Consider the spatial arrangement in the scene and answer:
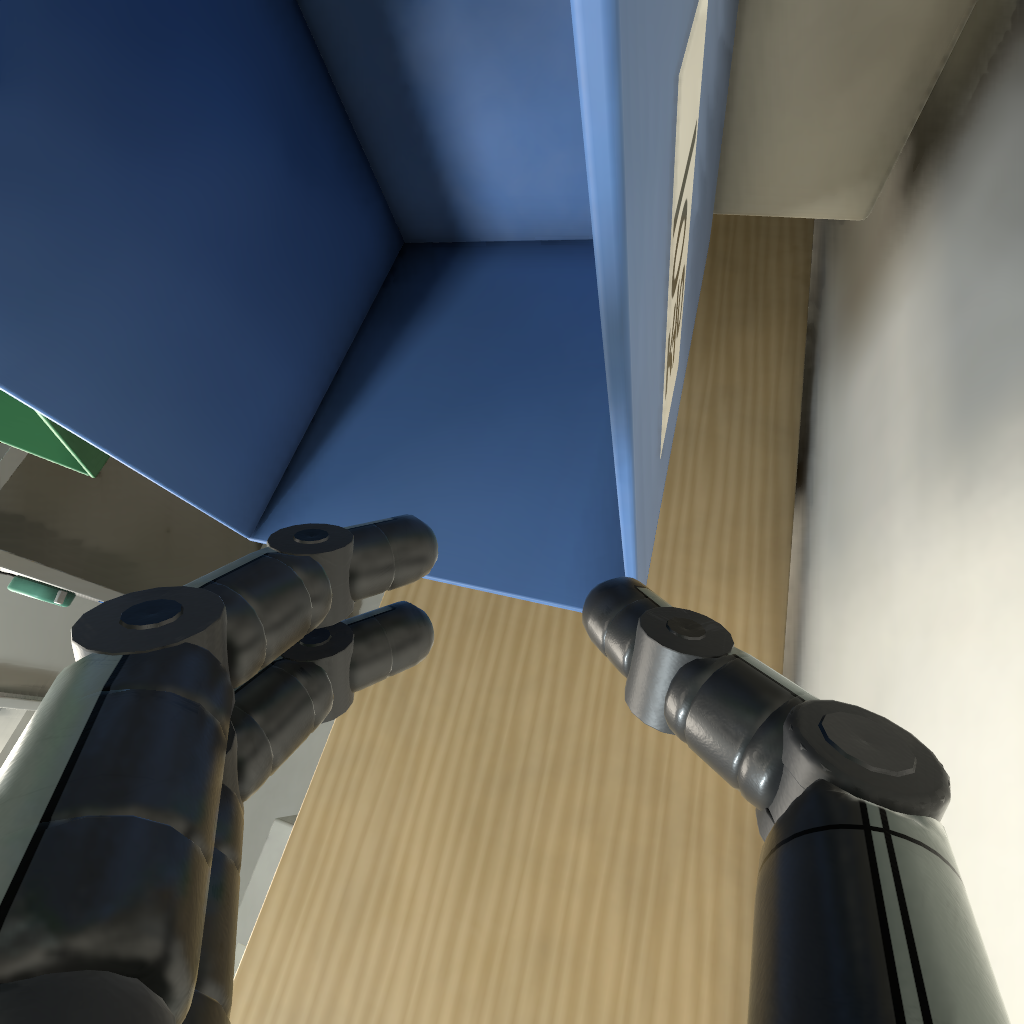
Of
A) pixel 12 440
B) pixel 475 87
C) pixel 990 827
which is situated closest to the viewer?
pixel 990 827

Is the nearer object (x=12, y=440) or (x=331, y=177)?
(x=331, y=177)

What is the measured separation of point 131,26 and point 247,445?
23.3cm

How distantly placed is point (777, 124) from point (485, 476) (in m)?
0.31

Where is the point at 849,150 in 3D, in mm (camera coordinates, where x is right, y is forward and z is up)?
(232, 355, 249)

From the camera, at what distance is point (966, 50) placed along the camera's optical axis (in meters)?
0.33

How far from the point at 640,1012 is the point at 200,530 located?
2146mm

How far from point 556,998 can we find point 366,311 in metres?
0.56

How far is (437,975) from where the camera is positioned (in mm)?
356

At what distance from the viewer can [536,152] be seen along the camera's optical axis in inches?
16.07

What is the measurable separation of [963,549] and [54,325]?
1.471 feet

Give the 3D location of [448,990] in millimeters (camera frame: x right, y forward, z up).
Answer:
(-43, 352, -326)

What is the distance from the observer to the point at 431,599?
47.7cm

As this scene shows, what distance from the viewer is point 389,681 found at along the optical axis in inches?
17.69

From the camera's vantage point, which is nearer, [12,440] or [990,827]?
[990,827]

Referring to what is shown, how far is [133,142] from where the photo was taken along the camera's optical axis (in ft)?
0.92

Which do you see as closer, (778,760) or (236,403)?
(778,760)

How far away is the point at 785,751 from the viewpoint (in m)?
0.08

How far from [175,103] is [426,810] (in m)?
0.49

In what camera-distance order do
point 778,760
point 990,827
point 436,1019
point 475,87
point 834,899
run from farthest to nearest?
point 475,87, point 436,1019, point 990,827, point 778,760, point 834,899

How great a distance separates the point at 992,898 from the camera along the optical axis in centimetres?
18.0

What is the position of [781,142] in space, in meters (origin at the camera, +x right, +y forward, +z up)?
(0.189, 0.362, 0.259)

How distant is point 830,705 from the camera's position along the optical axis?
0.08 m
